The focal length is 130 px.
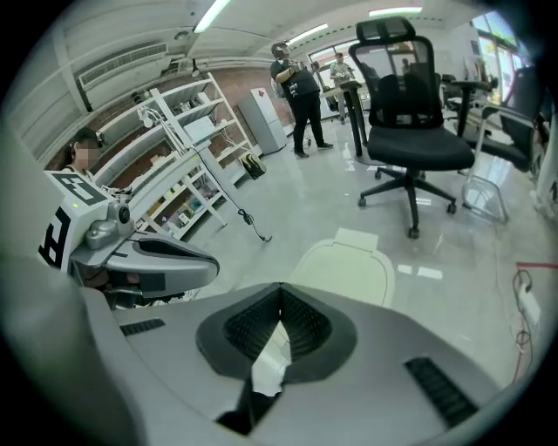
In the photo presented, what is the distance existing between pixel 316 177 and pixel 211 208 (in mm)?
1180

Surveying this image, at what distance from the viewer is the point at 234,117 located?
183.2cm

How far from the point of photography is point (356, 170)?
45.08 inches

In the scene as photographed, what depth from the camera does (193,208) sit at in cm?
182.1

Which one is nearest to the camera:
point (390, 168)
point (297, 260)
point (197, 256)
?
point (197, 256)

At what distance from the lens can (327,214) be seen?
91.9 centimetres

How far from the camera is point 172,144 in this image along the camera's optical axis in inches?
63.79

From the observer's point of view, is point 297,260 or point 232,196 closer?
point 232,196

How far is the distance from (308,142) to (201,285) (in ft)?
9.550

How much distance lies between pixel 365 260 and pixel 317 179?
3.982 ft

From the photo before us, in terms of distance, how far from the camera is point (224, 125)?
1.737 metres

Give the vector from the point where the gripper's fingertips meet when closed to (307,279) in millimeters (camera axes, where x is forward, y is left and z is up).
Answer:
(165, -65, -76)

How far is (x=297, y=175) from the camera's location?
61.80 inches

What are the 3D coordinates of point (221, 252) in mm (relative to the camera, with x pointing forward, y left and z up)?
(1141, 549, -293)

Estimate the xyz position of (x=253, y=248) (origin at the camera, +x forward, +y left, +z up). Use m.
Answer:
(1.001, 0.217, -0.219)

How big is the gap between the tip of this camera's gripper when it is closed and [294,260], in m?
0.705

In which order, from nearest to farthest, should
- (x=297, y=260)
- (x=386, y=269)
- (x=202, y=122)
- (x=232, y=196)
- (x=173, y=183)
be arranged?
(x=386, y=269)
(x=173, y=183)
(x=232, y=196)
(x=297, y=260)
(x=202, y=122)

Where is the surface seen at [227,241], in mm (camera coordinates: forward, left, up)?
(1214, 515, -204)

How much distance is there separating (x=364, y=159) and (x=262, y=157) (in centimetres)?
254.3

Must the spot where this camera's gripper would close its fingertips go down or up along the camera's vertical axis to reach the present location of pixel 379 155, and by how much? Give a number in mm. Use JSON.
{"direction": "up", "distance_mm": 328}

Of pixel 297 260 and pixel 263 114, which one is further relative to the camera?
pixel 263 114

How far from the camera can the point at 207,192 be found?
7.140ft

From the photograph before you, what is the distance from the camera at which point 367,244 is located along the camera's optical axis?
26.7cm

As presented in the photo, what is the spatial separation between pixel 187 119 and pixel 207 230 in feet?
5.796

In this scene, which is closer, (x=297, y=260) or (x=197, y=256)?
(x=197, y=256)

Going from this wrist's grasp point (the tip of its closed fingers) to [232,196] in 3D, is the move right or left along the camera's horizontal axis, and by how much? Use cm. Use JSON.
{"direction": "left", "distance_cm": 26.0}

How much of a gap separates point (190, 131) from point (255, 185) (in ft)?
4.115
